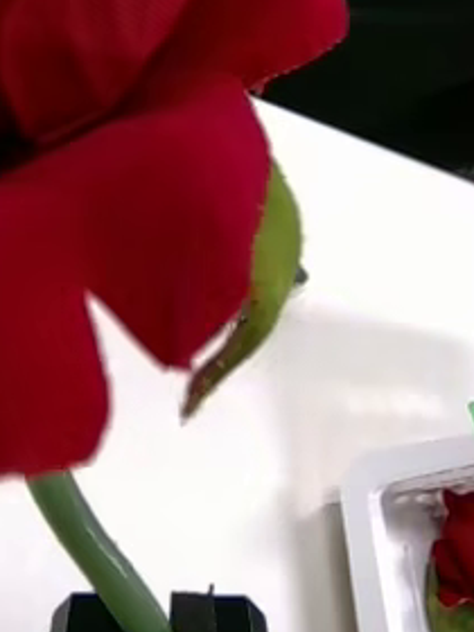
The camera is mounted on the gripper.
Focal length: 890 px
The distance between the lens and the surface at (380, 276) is 667 mm.
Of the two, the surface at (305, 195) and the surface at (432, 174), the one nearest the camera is the surface at (305, 195).
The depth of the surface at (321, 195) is 638 mm.
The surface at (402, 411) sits 647 mm from the camera.
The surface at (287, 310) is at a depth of 579 mm.
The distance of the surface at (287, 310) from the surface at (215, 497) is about 137 mm.
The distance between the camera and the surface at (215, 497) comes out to 497 mm.
